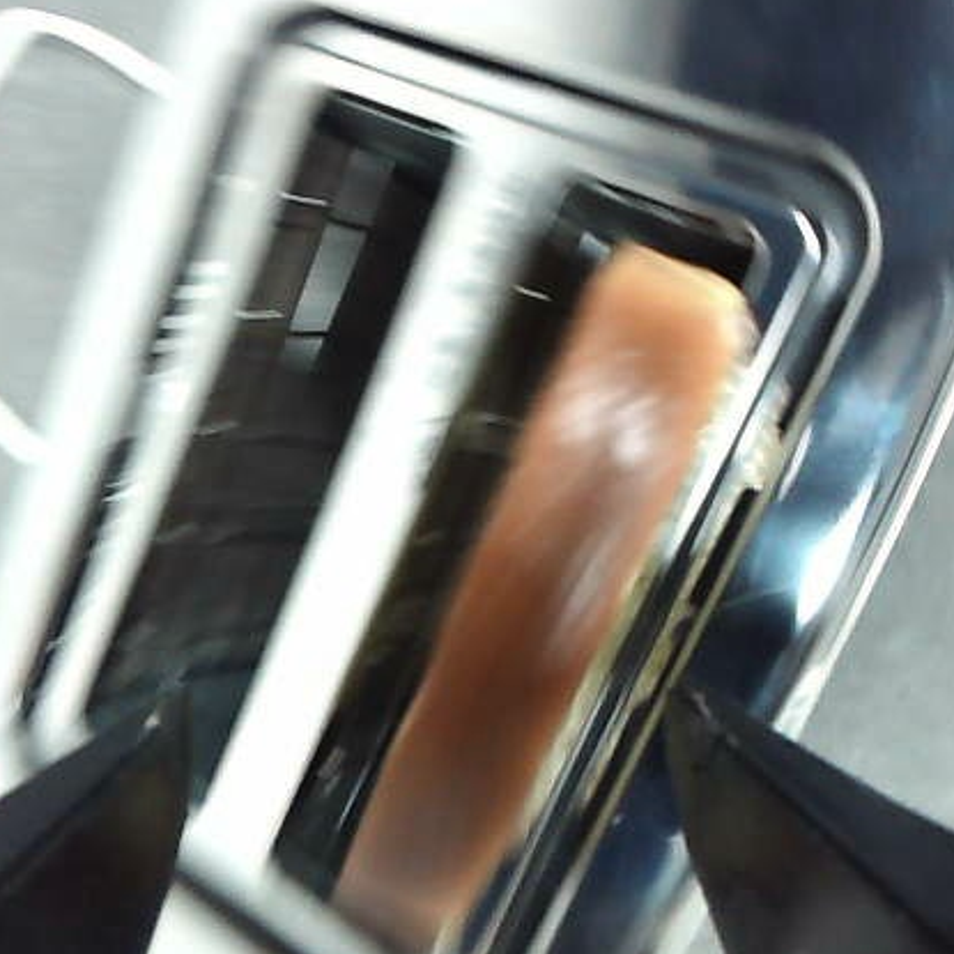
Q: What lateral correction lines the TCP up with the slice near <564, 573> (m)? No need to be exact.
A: right 0.02 meters
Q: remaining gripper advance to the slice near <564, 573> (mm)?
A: 10 millimeters
